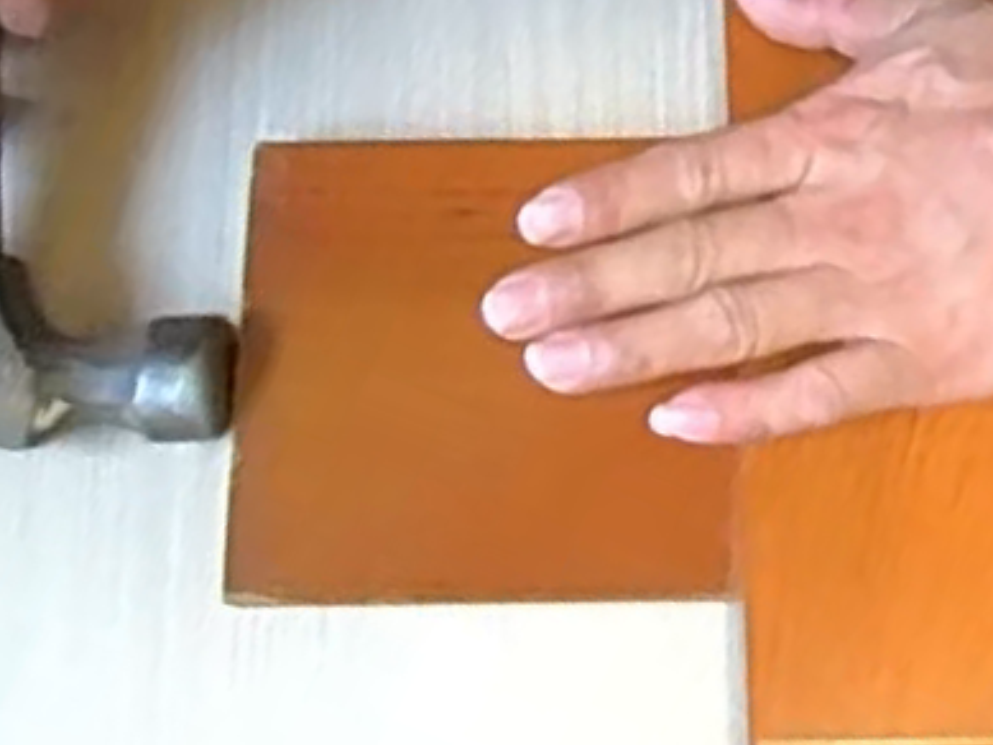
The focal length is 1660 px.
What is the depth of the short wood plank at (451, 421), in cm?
44.1
